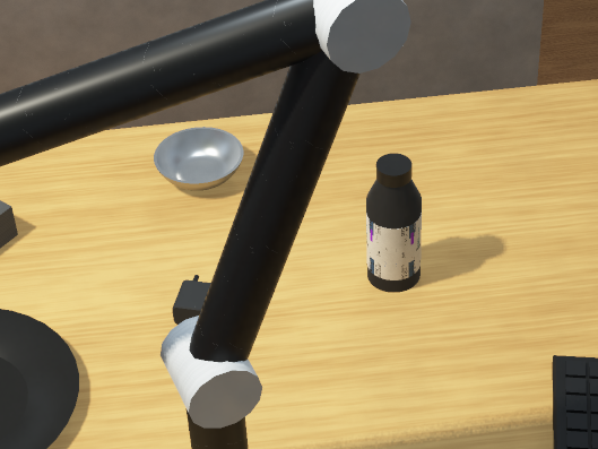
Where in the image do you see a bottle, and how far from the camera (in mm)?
(393, 226), 1258 mm

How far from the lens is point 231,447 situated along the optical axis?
1032mm

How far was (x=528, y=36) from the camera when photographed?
6.038ft

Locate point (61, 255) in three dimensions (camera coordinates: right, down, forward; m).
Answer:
(-0.220, 0.028, 1.365)

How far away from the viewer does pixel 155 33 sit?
177.4cm

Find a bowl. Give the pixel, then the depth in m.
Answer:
(198, 157), 1.457 m

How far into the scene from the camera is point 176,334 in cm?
100.3

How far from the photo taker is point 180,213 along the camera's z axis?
1402 mm

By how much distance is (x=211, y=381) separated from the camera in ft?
3.18

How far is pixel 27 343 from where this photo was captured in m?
1.27

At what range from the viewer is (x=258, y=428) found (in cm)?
119.9
